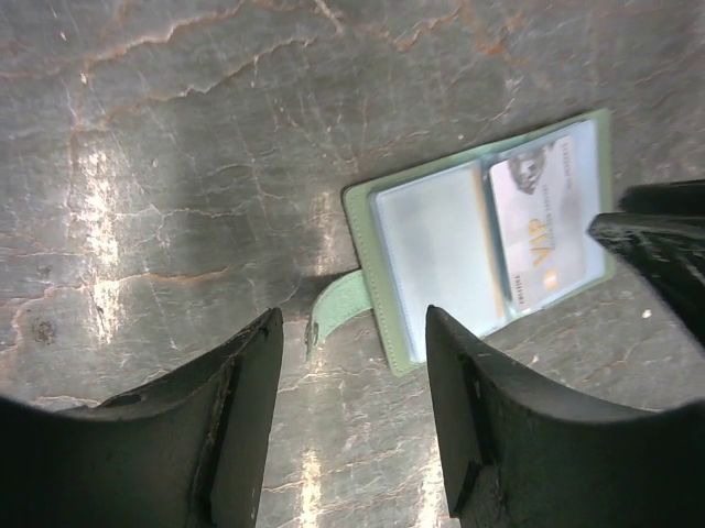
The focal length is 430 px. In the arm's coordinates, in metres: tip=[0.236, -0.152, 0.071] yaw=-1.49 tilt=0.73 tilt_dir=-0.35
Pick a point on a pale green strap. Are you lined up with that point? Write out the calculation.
Pale green strap: pixel (344, 299)
Spot straight below the gripper: (309, 280)
Gap right in the image ≈ 0.018 m
Gap up in the image ≈ -0.012 m
Image right, in the arm's axes = (cos(yaw), sin(yaw)) = (cos(-1.49), sin(-1.49)) = (0.081, -0.997)
Image up, in the arm's axes = (-sin(yaw), cos(yaw)) = (0.997, 0.081)
Move = gap right · image right + gap up · image up = 0.018 · (0.081, -0.997) + (-0.012) · (0.997, 0.081) = (-0.011, -0.019) m
New position = tip + move = (0.236, -0.152) + (-0.011, -0.019) = (0.225, -0.171) m
Distance to move = √((-0.011)² + (-0.019)²) = 0.022 m
Lined up (within 0.02 m)? 0.022 ≥ 0.02, so no
